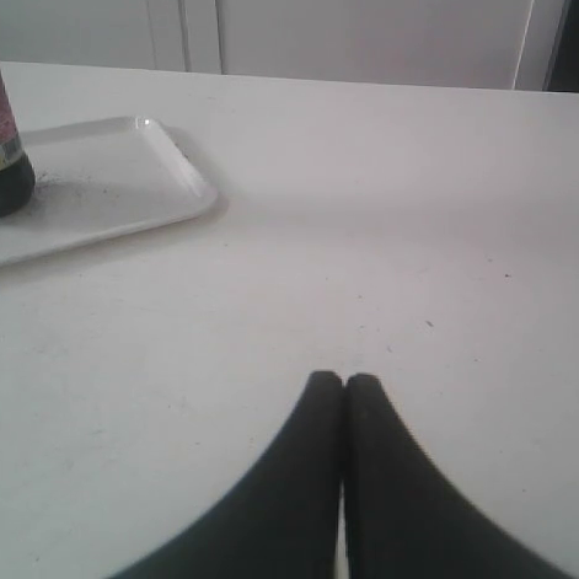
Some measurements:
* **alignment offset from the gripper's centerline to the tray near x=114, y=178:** Left 18.2 centimetres, down 4.1 centimetres.
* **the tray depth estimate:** 49.9 centimetres.
